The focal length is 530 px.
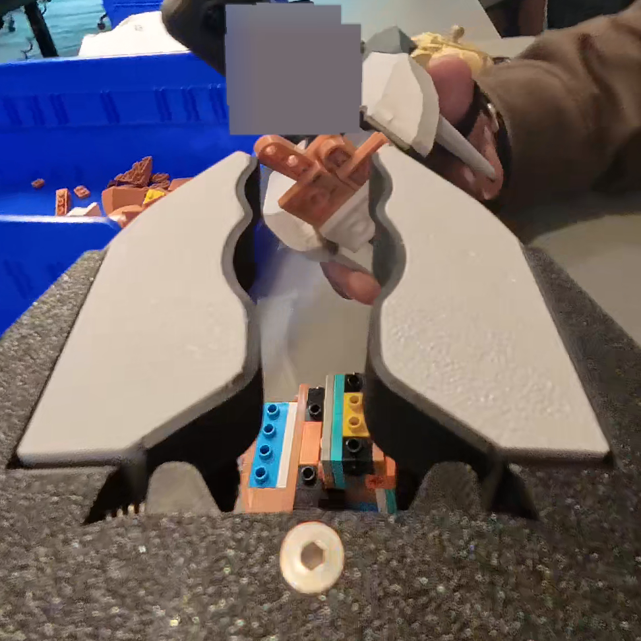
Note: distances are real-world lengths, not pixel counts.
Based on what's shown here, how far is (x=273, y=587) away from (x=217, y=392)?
2.5 centimetres

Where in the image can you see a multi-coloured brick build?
(312, 446)

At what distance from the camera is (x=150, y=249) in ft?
0.304

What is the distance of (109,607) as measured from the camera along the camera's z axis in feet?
0.176

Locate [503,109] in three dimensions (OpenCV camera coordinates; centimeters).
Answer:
(10.5, -12.3, 28.5)

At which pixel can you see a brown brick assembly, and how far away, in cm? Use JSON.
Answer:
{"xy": [312, 179], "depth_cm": 13.5}

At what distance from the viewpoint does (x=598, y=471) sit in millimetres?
67

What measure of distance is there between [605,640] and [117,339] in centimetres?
6.4

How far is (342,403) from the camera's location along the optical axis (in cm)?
19.1

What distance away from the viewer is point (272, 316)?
0.302 metres

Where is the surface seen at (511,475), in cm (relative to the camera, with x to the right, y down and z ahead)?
(2.2, 1.6, 6.8)

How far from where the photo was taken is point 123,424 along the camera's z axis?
0.230ft

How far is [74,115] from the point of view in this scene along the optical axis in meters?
0.401

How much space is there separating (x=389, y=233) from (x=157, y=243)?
0.042m

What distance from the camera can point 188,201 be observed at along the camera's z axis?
0.103 metres
